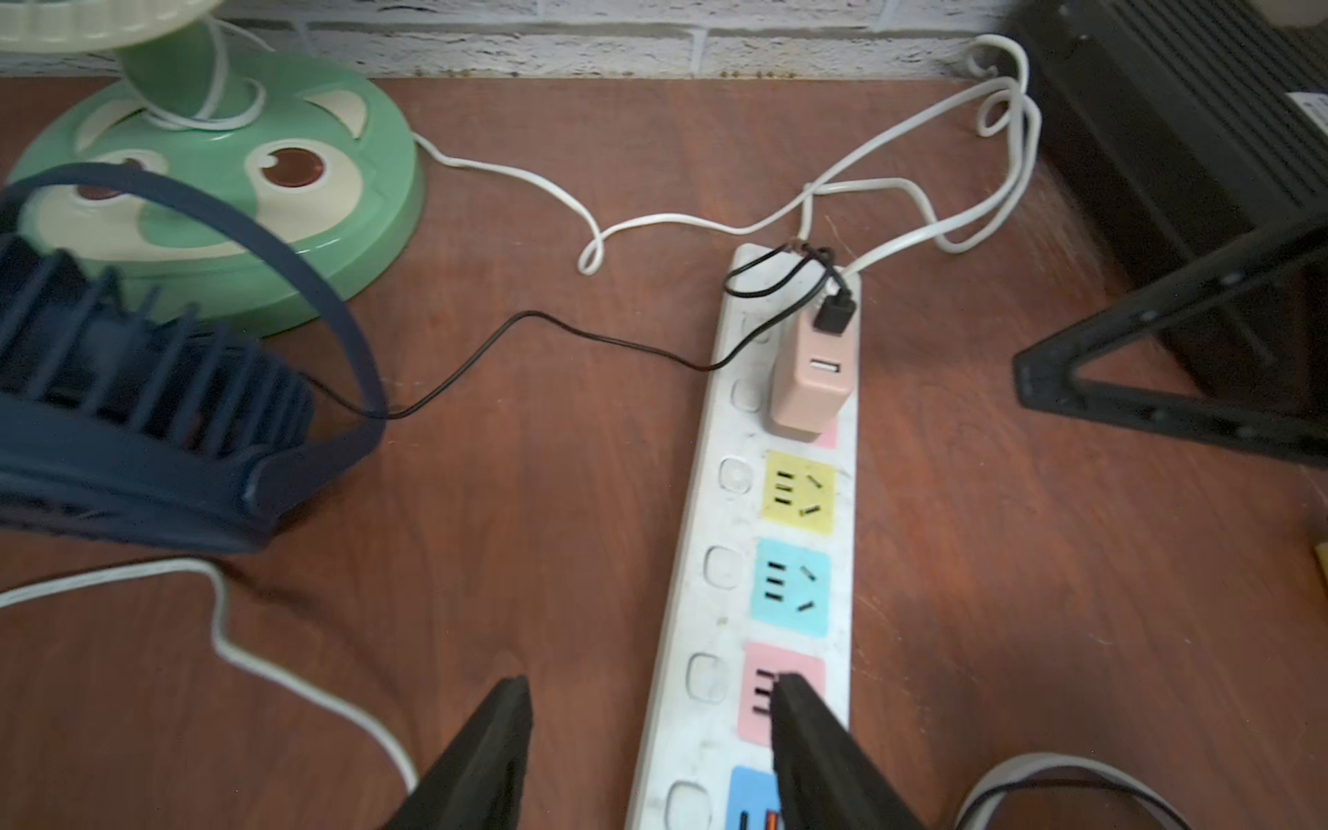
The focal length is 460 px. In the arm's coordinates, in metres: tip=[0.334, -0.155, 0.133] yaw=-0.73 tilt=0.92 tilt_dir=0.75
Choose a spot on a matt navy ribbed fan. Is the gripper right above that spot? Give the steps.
Matt navy ribbed fan: at (144, 432)
Spot straight below the gripper: (624, 672)
Offset right in the picture ≈ -0.150 m
Offset up in the picture ≈ 0.062 m
Picture right, in the arm's axes = (cos(yaw), sin(yaw)) = (cos(-0.73), sin(-0.73)) = (0.745, -0.667)
Picture up, in the arm's axes = (-sin(yaw), cos(yaw)) = (0.667, 0.745)
Move = offset right × picture right + offset up × picture up = -0.150 × (0.745, -0.667) + 0.062 × (0.667, 0.745) = (-0.070, 0.146) m
New position = tip + move = (0.334, -0.155) + (-0.070, 0.146) = (0.264, -0.009) m
Length of the move = √((-0.070)² + 0.146²) = 0.162 m
Lined up (within 0.02 m)? 0.162 ≥ 0.02, so no
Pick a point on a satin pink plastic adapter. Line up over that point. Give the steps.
Satin pink plastic adapter: at (808, 386)
Spot straight below the gripper: (624, 672)
Offset right in the picture ≈ 0.069 m
Offset up in the picture ≈ 0.100 m
Picture right, in the arm's axes = (cos(yaw), sin(yaw)) = (cos(-0.73), sin(-0.73)) = (0.745, -0.667)
Picture up, in the arm's axes = (-sin(yaw), cos(yaw)) = (0.667, 0.745)
Move = offset right × picture right + offset up × picture up = 0.069 × (0.745, -0.667) + 0.100 × (0.667, 0.745) = (0.118, 0.028) m
New position = tip + move = (0.334, -0.155) + (0.118, 0.028) = (0.452, -0.127) m
Length of the move = √(0.118² + 0.028²) = 0.121 m
Lined up before moving (within 0.02 m)? 0.121 ≥ 0.02, so no
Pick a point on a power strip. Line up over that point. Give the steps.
Power strip: at (725, 518)
Spot straight below the gripper: (624, 672)
Offset right in the picture ≈ 0.043 m
Offset up in the picture ≈ 0.059 m
Picture right, in the arm's axes = (cos(yaw), sin(yaw)) = (cos(-0.73), sin(-0.73)) = (0.745, -0.667)
Picture up, in the arm's axes = (-sin(yaw), cos(yaw)) = (0.667, 0.745)
Move = offset right × picture right + offset up × picture up = 0.043 × (0.745, -0.667) + 0.059 × (0.667, 0.745) = (0.071, 0.015) m
New position = tip + move = (0.334, -0.155) + (0.071, 0.015) = (0.405, -0.140) m
Length of the move = √(0.071² + 0.015²) = 0.073 m
Lined up before moving (within 0.02 m)? 0.073 ≥ 0.02, so no
